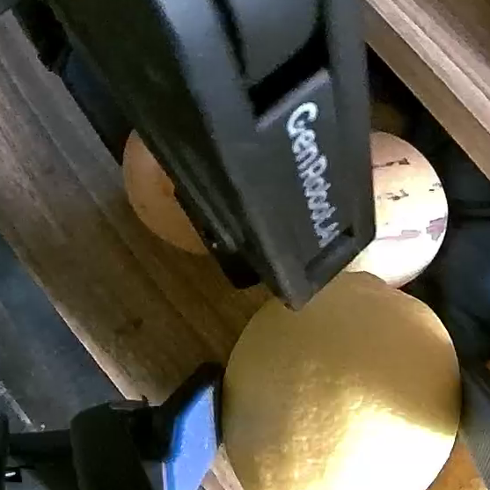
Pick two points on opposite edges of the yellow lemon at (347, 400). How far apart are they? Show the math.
Actual size ≈ 5.3 cm
Endpoints: (224, 458), (456, 350)
Apparent size = √((456 − 224)² + (458 − 350)²) = 256 px
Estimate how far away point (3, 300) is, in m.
0.15
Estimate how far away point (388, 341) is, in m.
0.13
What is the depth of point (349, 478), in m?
0.12
